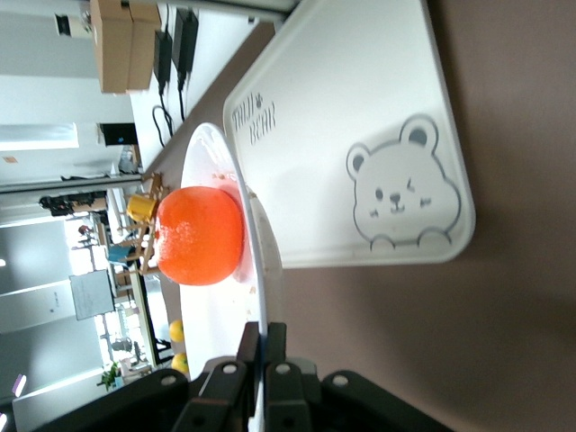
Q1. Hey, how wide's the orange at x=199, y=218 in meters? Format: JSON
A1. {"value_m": 0.054}

